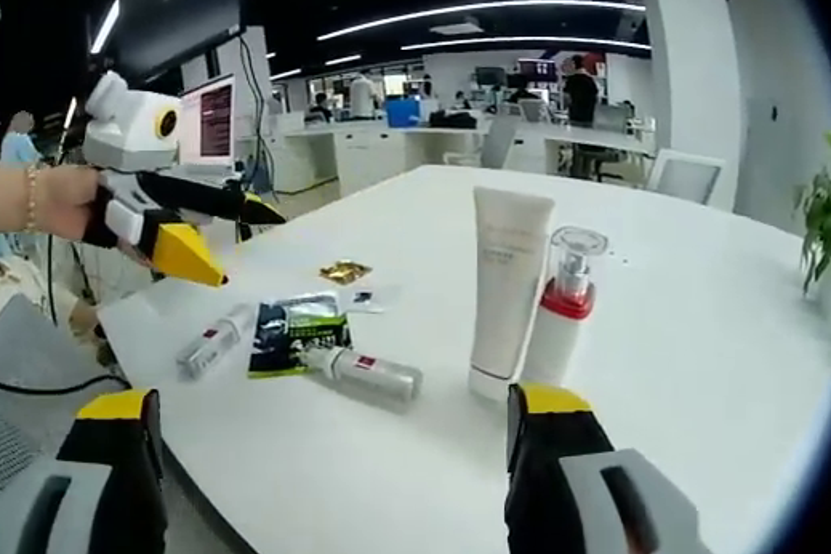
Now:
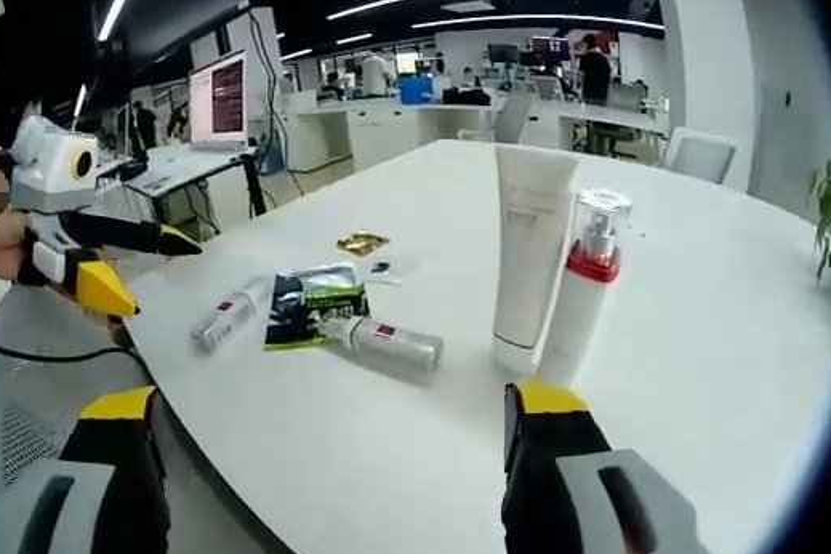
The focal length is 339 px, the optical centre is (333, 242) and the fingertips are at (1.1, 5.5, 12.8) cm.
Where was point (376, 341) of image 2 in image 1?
[357, 372]
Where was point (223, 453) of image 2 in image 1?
[210, 476]
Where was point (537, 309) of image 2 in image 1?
[513, 343]
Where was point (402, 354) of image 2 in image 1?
[382, 384]
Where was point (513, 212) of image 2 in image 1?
[489, 251]
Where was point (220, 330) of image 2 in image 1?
[205, 357]
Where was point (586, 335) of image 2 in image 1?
[561, 369]
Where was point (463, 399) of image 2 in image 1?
[442, 427]
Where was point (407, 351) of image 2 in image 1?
[386, 381]
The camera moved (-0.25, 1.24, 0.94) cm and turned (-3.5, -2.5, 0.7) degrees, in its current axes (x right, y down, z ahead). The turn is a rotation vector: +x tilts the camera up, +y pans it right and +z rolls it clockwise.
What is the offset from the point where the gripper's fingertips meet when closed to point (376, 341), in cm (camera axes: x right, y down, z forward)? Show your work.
Same point in image 1: (357, 372)
Lens distortion: small
Without the rotation = (357, 372) rotated by (3.5, 2.5, -0.7) degrees = (373, 349)
Parallax in y = 349 - 341 = 8 px, too small to triangulate
Depth by eye ≈ 29.4 cm
Right of the camera ≈ 3.9 cm
Down from the camera ≈ 9.0 cm
From the fingertips = (right, down, depth) - fingertips = (3.9, 9.0, 29.4) - (1.1, 5.5, 12.8) = (2.8, 3.5, 16.6) cm
If I closed now, would that point be between the fingertips? no
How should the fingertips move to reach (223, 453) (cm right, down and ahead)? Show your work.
Same point in image 1: (210, 476)
Lens distortion: too large to triangulate
Depth by eye ≈ 22.8 cm
Right of the camera ≈ -9.0 cm
Down from the camera ≈ 17.4 cm
From the fingertips = (right, down, depth) - fingertips = (-9.0, 17.4, 22.8) - (1.1, 5.5, 12.8) = (-10.1, 11.9, 10.0) cm
If I closed now, would that point be between the fingertips? no
